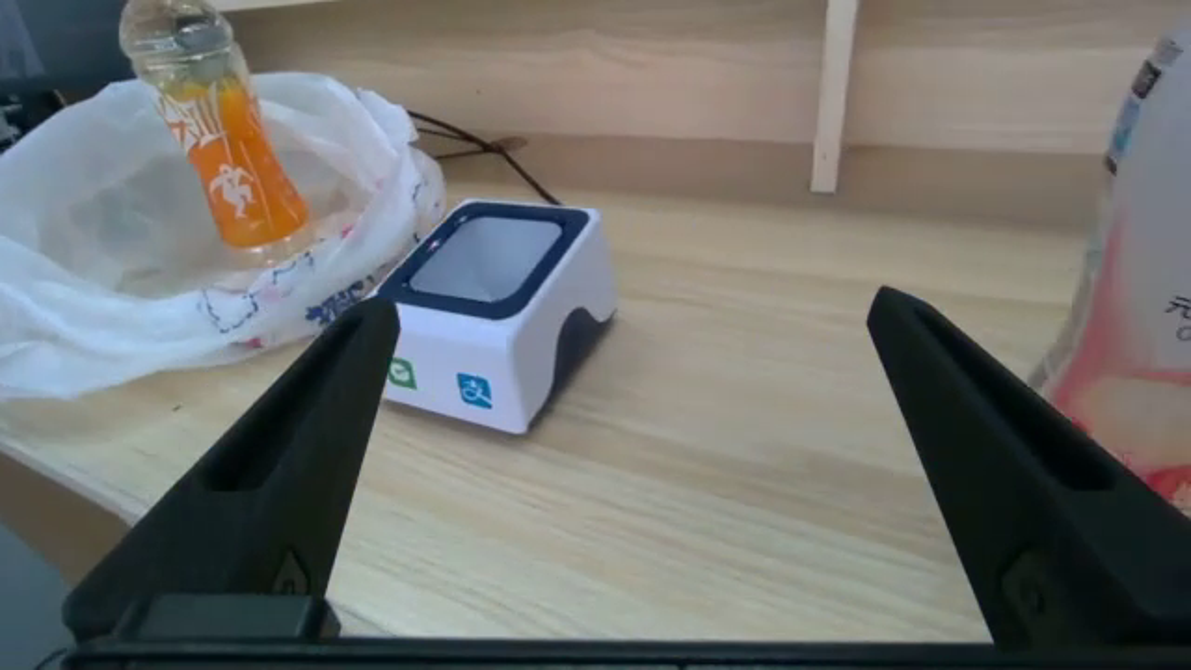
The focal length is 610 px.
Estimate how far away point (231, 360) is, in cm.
38.1
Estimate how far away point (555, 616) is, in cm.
23.3
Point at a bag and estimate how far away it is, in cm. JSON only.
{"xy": [131, 298], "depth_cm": 41.0}
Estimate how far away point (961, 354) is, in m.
0.10
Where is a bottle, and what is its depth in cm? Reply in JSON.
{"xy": [179, 45], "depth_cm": 41.3}
